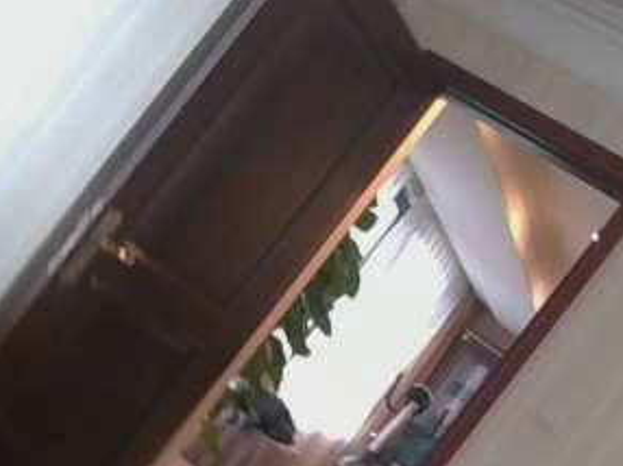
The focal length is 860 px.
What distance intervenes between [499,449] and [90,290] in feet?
4.046

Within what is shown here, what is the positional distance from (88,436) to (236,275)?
0.665 metres

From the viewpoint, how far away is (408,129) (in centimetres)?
290.6

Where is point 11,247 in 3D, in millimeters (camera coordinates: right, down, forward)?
(-812, 43, 2348)

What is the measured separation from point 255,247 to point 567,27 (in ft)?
4.018

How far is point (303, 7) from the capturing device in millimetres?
2413

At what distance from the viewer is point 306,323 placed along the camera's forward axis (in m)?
3.668

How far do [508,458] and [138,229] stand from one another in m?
1.221

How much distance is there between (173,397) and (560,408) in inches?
47.73

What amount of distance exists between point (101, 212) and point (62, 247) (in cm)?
13.8

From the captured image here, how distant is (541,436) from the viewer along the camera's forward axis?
2.381 meters

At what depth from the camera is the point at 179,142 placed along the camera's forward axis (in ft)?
7.650

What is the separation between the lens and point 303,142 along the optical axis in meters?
2.641

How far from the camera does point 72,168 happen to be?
2371 mm

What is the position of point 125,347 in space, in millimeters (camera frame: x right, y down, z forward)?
(-548, 338, 2507)

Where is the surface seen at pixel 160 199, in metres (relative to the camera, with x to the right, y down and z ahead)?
(-0.411, -0.086, 2.364)

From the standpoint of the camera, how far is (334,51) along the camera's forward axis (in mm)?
2562

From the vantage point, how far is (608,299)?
8.091 ft
